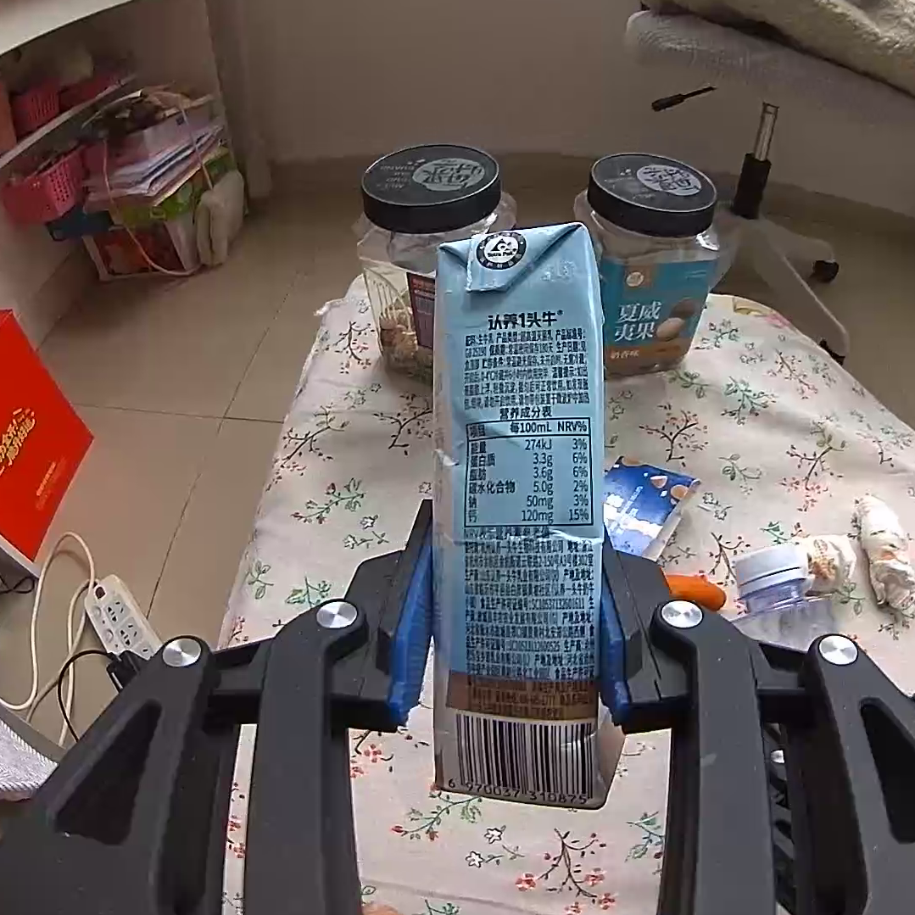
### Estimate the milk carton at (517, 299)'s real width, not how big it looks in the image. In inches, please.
1.2 inches

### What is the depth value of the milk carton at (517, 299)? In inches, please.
4.0 inches

